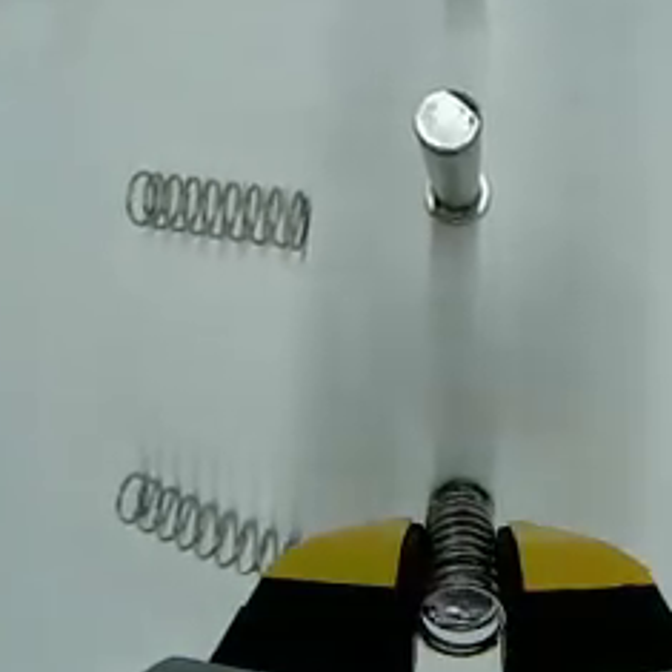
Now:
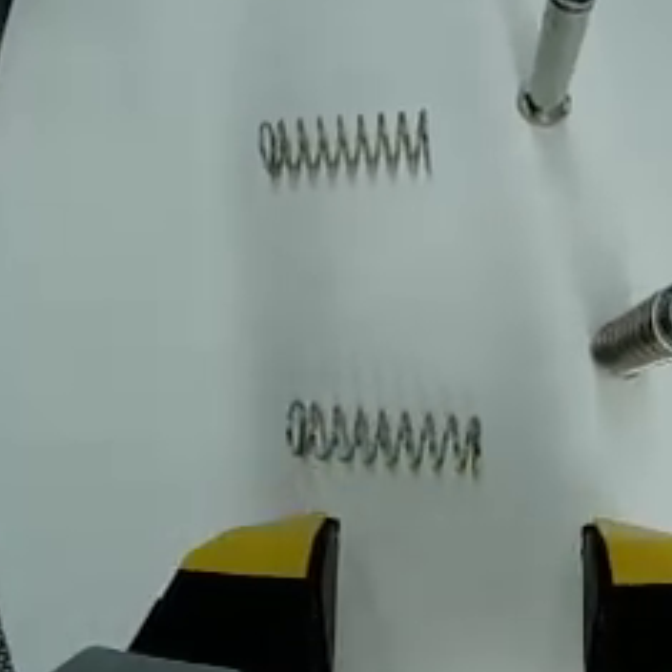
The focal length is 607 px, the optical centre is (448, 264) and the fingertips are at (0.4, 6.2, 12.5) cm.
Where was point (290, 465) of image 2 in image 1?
[129, 527]
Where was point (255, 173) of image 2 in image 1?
[132, 225]
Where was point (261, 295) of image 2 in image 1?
[120, 362]
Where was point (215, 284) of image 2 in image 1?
[83, 339]
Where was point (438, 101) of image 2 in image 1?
[335, 170]
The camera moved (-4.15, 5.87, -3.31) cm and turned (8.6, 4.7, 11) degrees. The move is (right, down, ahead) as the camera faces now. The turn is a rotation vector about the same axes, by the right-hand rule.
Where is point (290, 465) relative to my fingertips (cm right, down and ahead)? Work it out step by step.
Same point in image 1: (129, 527)
Lens distortion: too large to triangulate
Depth by eye ≈ 16.1 cm
Right of the camera ≈ -4.5 cm
Down from the camera ≈ 5.7 cm
Offset = (right, down, depth) - fingertips = (-4.5, 5.7, 16.1) - (0.4, 6.2, 12.5) = (-4.9, -0.5, 3.6) cm
If I closed now, would that point be between the fingertips? no
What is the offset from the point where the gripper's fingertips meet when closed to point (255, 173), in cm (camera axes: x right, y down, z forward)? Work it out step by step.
Same point in image 1: (132, 225)
Lens distortion: noticeable, but triangulation still works here
Without the rotation = (132, 225) rotated by (-8.6, -4.7, -11) degrees = (70, 386)
Disparity in y = 386 - 173 = 213 px
Pixels from centre = 386 - 264 = 122 px
Depth = (focal length × move down - pixels from centre × move ahead) / disparity = (607 × 5.87 - 122 × (-3.31)) / 213 = (3563.09 - (-403.82)) / 213 = 3966.91 / 213 = 18.6 cm
Right of the camera ≈ -6.2 cm
Down from the camera ≈ -2.9 cm
Offset = (right, down, depth) - fingertips = (-6.2, -2.9, 18.6) - (0.4, 6.2, 12.5) = (-6.6, -9.1, 6.1) cm
If I closed now, would that point be between the fingertips? no
